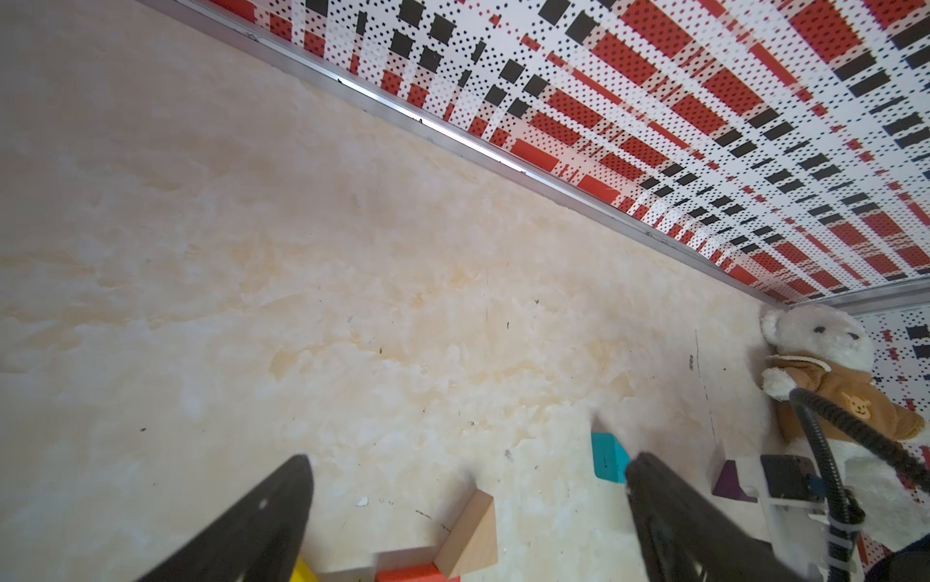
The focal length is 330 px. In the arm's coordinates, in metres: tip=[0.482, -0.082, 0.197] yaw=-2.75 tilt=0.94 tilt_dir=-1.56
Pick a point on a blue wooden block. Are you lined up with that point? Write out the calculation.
Blue wooden block: at (612, 459)
Going straight down, the gripper lands at: (361, 445)
Offset right in the image ≈ 0.233 m
Offset up in the image ≈ -0.017 m
Image right, in the arm's axes = (cos(yaw), sin(yaw)) = (cos(-2.75), sin(-2.75)) = (-0.924, -0.382)
Image up, in the arm's axes = (-sin(yaw), cos(yaw)) = (0.382, -0.924)
Move = offset right * image right + offset up * image up = 0.233 * (-0.924, -0.382) + (-0.017) * (0.382, -0.924) = (-0.222, -0.073) m
New position = tip + move = (0.482, -0.082) + (-0.222, -0.073) = (0.260, -0.155) m
Distance to move = sqrt((-0.222)^2 + (-0.073)^2) = 0.234 m
Lined up (within 0.02 m)? 0.234 >= 0.02, so no
